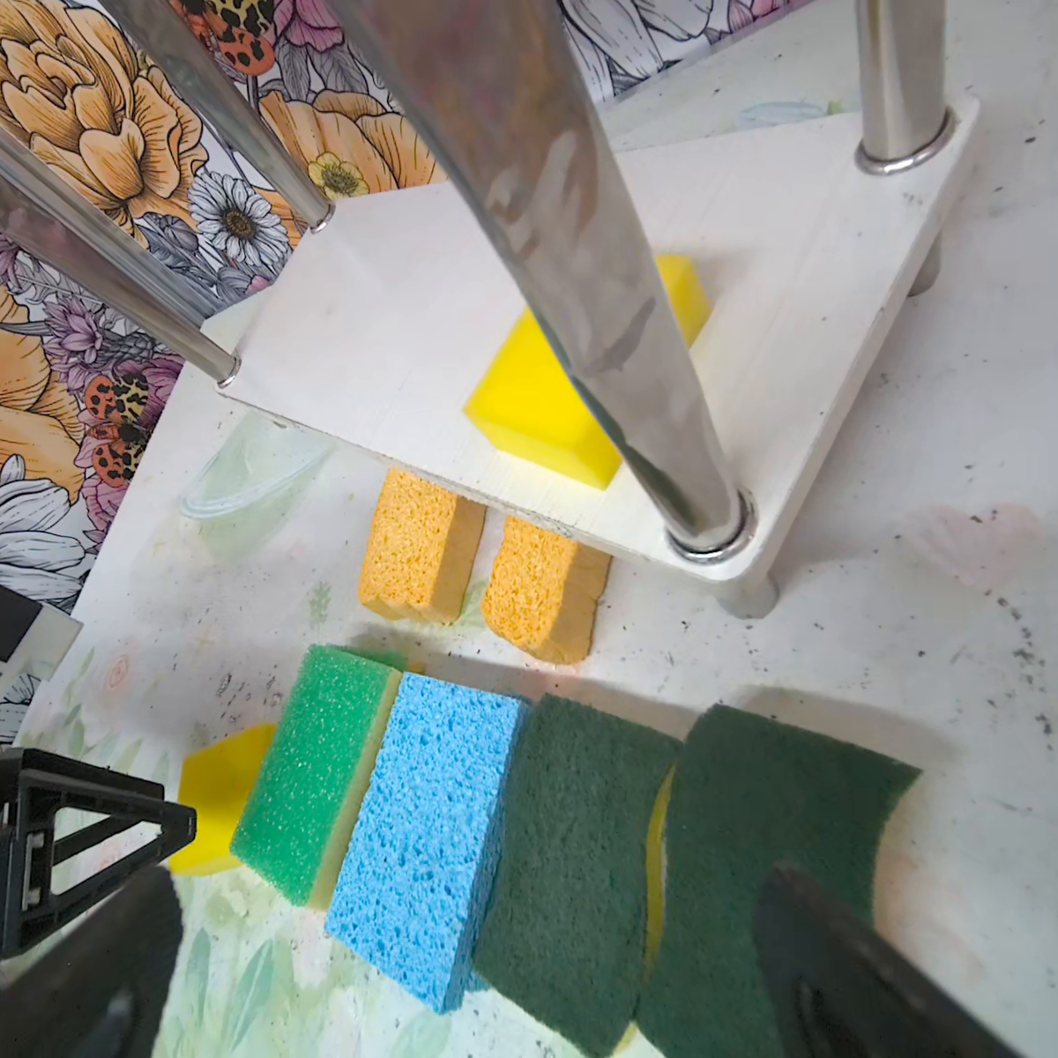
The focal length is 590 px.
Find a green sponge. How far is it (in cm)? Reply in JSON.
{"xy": [557, 953], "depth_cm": 22.6}
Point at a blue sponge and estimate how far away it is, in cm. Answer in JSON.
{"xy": [416, 875], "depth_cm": 26.6}
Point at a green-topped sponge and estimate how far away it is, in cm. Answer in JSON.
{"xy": [304, 802], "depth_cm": 30.7}
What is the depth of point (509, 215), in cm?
10.5
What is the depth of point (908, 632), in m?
0.22
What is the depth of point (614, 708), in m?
0.28
